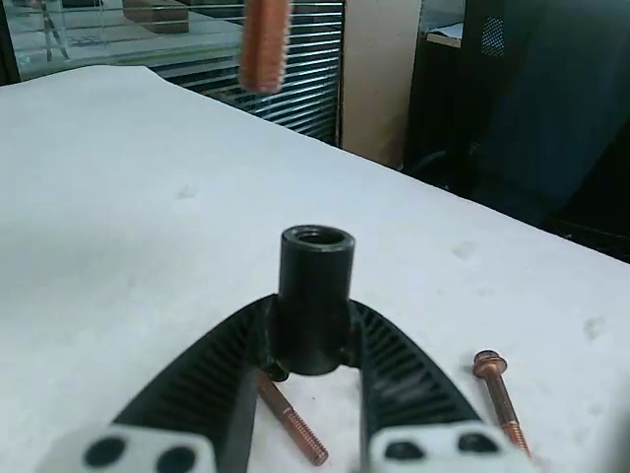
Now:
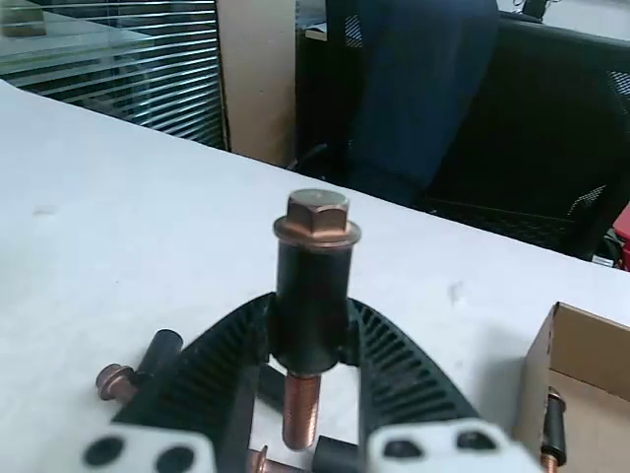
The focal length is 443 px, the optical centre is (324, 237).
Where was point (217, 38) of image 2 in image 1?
[340, 40]
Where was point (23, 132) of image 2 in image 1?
[170, 122]
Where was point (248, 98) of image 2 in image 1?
[363, 99]
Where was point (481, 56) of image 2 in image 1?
out of view
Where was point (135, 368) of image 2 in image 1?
hidden
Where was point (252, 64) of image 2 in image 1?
[371, 66]
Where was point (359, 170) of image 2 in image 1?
[485, 183]
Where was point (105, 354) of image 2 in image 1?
hidden
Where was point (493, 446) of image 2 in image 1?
on the gripper
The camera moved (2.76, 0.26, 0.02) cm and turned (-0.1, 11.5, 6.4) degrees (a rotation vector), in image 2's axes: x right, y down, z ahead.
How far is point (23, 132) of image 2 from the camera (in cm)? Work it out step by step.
Same point in image 1: (170, 122)
Lens distortion: small
Without the rotation = (170, 122) rotated by (0.1, -11.5, -6.4) degrees = (48, 134)
Parallax in x = 48 − 23 = 25 px
Pixels from centre = 48 − 324 = -276 px
Depth = (focal length × move right − pixels from centre × move ahead) / parallax = (443 × 2.76 − (-276) × 0.02) / 25 = (1222.68 − (-5.52)) / 25 = 1228.2 / 25 = 49.1 cm
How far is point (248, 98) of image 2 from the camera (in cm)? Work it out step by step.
Same point in image 1: (363, 99)
Lens distortion: small
Without the rotation = (363, 99) rotated by (0.1, -11.5, -6.4) degrees = (258, 99)
Parallax in x = 258 − 248 = 10 px
Pixels from centre = 258 − 324 = -66 px
Depth = (focal length × move right − pixels from centre × move ahead) / parallax = (443 × 2.76 − (-66) × 0.02) / 10 = (1222.68 − (-1.32)) / 10 = 1224 / 10 = 122.4 cm
